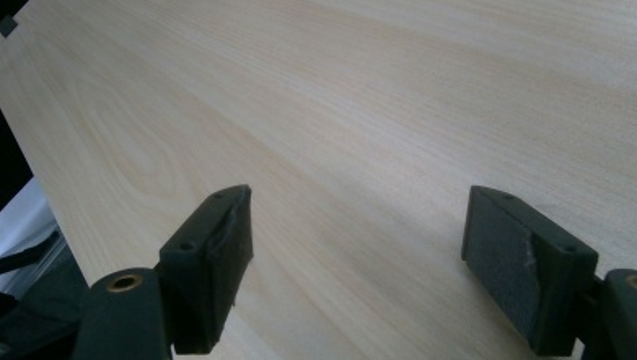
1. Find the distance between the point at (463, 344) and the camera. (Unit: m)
0.106
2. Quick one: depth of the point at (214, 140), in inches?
7.4
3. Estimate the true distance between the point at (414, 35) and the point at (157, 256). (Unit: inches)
6.3
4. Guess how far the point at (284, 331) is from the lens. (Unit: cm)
13.1
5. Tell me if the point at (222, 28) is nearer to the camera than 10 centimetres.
no
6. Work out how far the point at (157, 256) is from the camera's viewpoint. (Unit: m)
0.172
